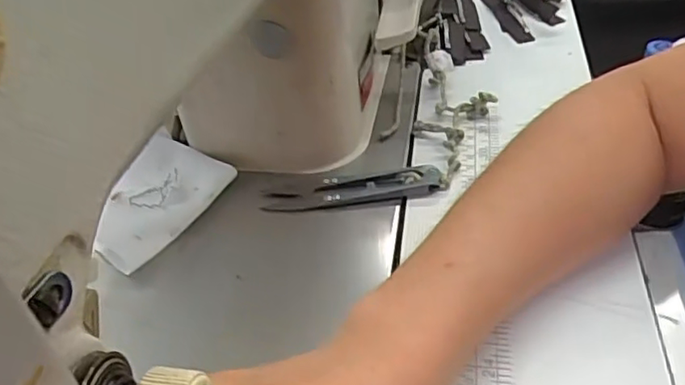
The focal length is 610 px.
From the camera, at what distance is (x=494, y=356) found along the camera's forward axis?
0.899ft

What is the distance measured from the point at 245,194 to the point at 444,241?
0.463 ft

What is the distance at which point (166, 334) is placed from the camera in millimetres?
314

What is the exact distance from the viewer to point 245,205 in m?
0.359

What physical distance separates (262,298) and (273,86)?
11.7cm

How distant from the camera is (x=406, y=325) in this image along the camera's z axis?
23.6cm

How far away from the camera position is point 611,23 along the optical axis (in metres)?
1.401

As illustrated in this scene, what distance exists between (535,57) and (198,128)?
26.2 cm

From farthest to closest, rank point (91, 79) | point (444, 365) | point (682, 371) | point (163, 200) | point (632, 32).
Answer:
point (632, 32), point (91, 79), point (682, 371), point (163, 200), point (444, 365)

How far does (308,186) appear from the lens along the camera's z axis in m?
0.366

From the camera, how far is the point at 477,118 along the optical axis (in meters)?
0.409

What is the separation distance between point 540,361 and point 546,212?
0.066 m

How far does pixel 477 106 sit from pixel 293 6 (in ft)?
0.491

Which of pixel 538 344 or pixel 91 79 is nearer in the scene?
pixel 538 344

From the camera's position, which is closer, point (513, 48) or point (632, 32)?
point (513, 48)

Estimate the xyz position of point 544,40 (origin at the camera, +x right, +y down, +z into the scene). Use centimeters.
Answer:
(15.7, -11.9, 48.0)

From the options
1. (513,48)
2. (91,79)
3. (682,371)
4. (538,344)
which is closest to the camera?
(538,344)

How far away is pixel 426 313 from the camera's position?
0.785 ft

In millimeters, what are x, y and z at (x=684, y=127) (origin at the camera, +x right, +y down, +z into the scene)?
(156, -30, 281)

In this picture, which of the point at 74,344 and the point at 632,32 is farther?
the point at 632,32

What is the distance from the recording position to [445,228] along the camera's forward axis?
27.6 centimetres

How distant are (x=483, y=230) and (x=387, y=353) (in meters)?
0.072

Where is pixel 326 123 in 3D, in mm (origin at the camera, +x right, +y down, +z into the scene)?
(-9, -41, 362)
